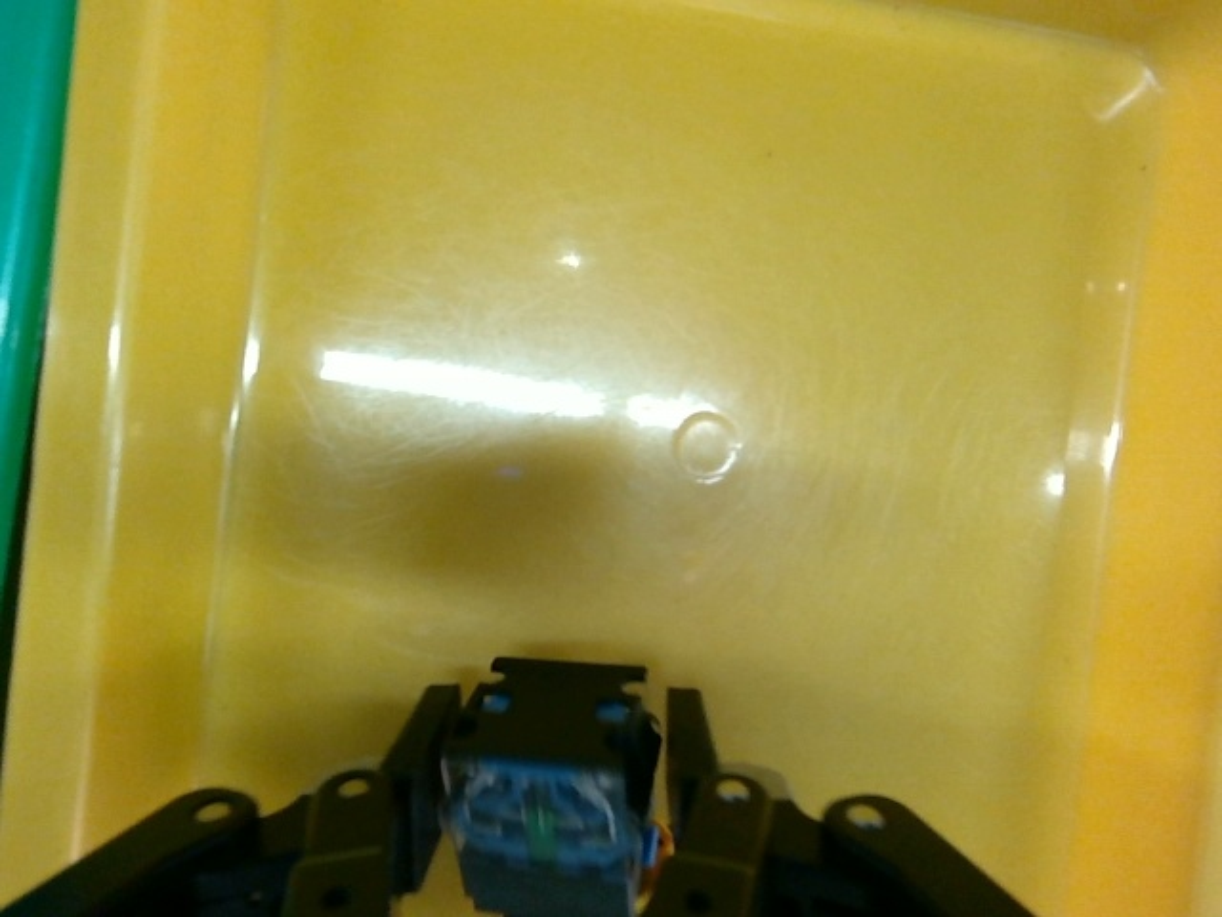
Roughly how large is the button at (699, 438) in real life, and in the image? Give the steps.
Physical size ≈ 1.6 cm
Opposite edges: (683, 422), (730, 469)
Size in pixels = √((730 − 683)² + (469 − 422)²) = 66 px
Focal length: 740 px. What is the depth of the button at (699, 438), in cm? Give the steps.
Distance from the camera = focal length × physical size / size in pixels = 740 × 1.6 / 66 = 17.9 cm
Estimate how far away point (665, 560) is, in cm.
17.7
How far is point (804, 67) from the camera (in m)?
0.179
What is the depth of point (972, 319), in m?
0.186
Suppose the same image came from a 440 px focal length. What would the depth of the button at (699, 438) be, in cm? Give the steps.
Distance from the camera = focal length × physical size / size in pixels = 440 × 1.6 / 66 = 10.7 cm
